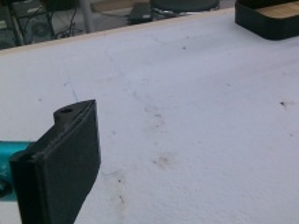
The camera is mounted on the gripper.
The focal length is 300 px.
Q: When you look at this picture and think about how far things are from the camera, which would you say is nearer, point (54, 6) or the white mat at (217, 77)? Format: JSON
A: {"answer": "white mat at (217, 77)"}
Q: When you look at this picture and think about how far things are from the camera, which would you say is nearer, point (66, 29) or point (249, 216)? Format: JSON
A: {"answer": "point (249, 216)"}
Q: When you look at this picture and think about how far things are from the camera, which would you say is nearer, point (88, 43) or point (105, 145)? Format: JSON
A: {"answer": "point (105, 145)"}
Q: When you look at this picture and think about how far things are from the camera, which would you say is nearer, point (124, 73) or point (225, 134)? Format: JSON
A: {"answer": "point (225, 134)"}
